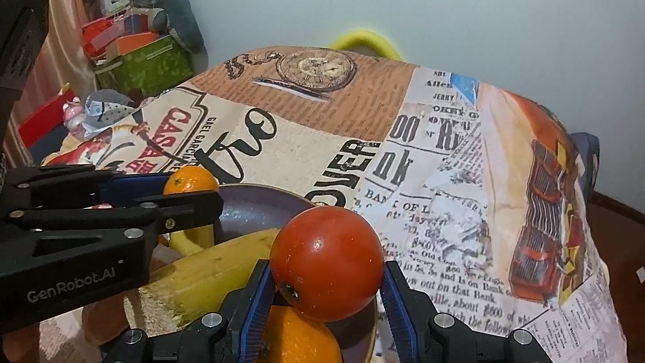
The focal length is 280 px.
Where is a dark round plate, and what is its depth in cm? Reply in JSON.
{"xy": [252, 206], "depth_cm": 20.7}
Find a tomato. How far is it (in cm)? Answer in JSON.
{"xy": [326, 259], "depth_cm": 9.6}
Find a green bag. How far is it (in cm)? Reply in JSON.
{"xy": [154, 68], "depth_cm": 109.2}
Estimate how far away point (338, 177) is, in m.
0.267
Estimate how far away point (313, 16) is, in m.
1.000
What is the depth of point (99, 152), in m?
0.267
